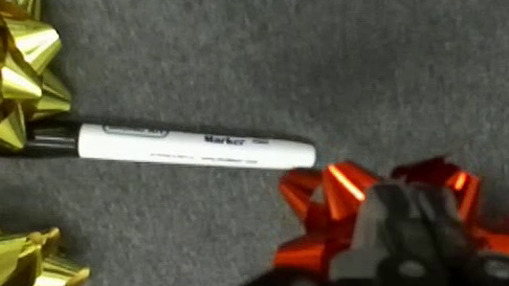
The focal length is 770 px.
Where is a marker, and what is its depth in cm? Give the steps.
Location: (70, 138)
Opposite edges: (27, 138), (316, 154)
Apparent span = √((316 - 27)² + (154 - 138)²) = 289 px
Actual span ≈ 10.5 cm
Depth = focal length × actual span / apparent span = 770 × 10.5 / 289 = 28.0 cm
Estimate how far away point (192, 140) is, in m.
0.280
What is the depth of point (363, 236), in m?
0.158
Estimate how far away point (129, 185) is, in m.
0.299
